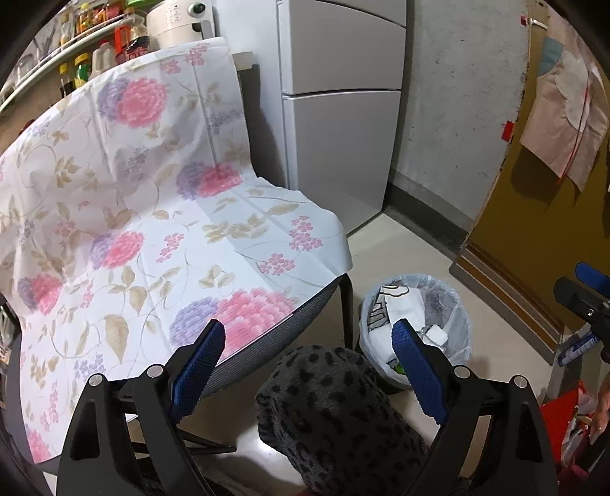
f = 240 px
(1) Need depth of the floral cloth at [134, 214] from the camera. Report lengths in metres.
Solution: 0.389 metres.
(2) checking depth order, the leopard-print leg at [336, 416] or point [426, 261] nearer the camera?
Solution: The leopard-print leg at [336, 416].
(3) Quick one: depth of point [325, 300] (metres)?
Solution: 0.291 metres.
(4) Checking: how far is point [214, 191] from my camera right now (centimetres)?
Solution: 45.5 centimetres.
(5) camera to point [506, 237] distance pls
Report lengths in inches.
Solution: 26.5 inches.
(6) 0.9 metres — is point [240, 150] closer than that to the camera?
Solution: Yes.
